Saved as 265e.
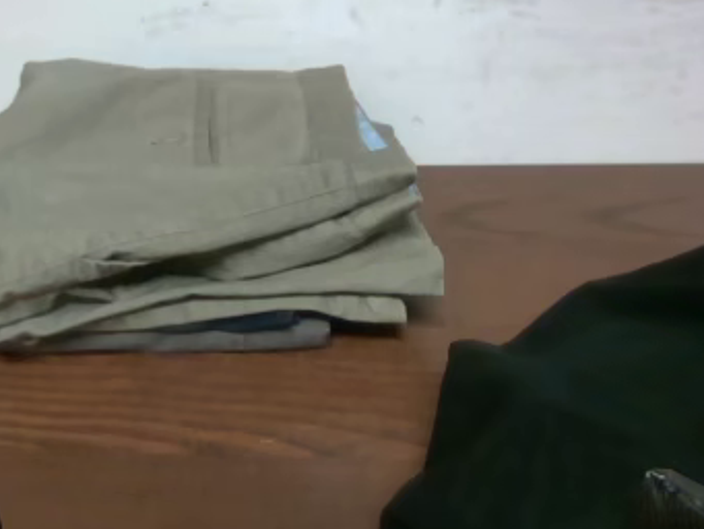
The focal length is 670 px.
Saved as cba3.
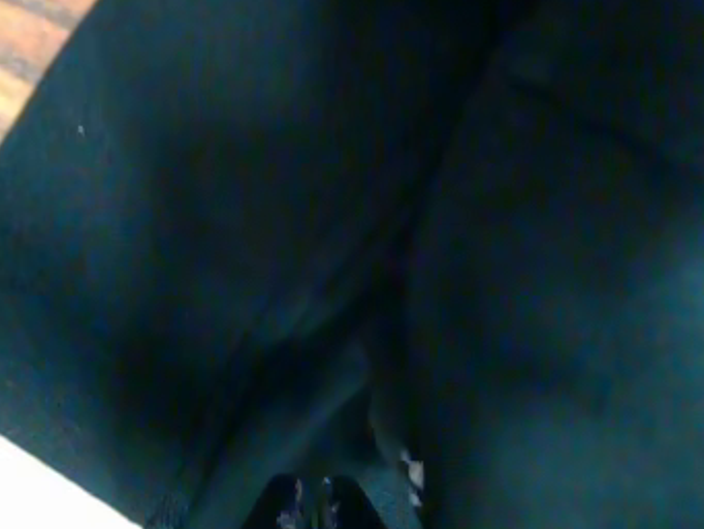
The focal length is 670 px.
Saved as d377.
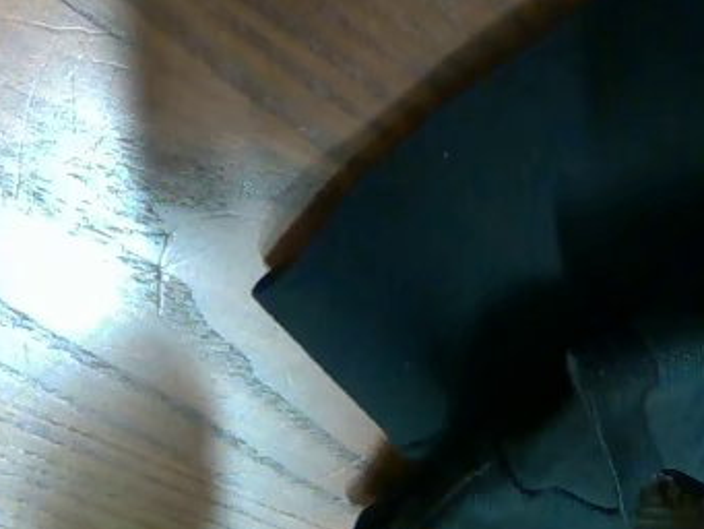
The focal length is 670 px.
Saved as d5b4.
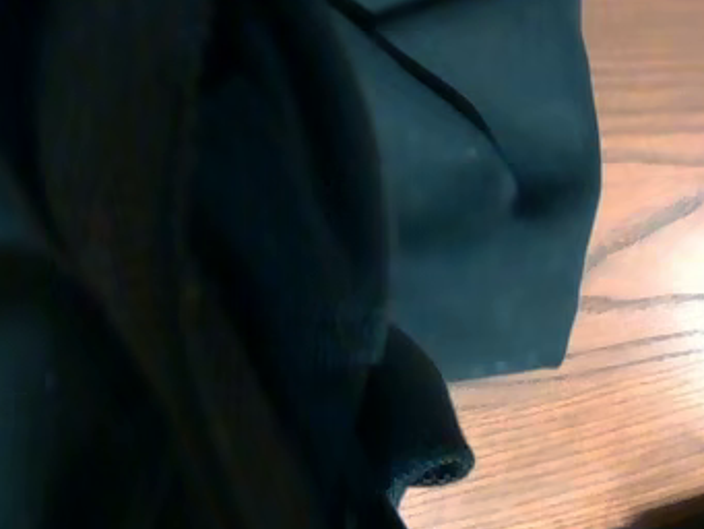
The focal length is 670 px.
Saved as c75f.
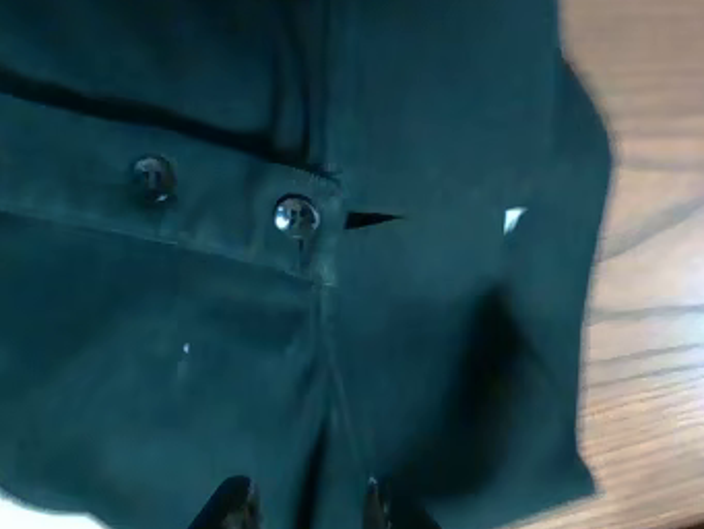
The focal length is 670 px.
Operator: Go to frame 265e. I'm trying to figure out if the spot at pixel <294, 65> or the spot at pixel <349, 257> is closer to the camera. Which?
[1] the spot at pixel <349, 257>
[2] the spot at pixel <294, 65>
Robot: 1
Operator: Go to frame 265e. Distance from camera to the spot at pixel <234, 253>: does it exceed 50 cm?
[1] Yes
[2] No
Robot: 2
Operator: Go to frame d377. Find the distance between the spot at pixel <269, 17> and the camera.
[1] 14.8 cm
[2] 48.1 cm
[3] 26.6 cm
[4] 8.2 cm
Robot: 1
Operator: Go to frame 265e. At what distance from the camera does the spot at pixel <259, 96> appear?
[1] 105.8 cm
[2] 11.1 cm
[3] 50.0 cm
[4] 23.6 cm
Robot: 3
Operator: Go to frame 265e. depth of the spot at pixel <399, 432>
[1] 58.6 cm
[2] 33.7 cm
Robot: 2
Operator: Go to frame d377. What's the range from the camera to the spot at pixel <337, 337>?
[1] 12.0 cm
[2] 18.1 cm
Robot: 2
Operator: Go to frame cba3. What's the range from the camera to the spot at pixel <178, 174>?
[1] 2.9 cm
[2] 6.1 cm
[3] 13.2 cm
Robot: 3
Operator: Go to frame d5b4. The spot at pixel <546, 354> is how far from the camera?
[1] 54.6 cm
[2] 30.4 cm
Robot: 2
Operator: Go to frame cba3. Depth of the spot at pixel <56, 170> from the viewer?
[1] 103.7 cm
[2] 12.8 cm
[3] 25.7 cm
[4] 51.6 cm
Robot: 2
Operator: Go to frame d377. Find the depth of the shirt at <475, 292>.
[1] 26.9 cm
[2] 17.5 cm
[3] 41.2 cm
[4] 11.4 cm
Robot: 2
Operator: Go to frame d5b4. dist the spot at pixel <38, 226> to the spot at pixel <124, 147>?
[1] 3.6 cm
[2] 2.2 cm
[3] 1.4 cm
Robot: 1
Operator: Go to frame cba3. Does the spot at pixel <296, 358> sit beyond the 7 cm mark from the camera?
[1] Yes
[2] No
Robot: 1
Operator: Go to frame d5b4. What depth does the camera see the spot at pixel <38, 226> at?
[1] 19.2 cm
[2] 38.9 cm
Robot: 1
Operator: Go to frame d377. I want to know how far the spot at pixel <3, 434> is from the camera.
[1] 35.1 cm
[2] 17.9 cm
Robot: 2
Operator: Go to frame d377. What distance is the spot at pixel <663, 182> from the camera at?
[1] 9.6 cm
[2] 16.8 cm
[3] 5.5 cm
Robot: 2
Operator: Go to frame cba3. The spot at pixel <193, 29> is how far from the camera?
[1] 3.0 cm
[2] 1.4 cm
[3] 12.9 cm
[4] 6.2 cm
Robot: 3
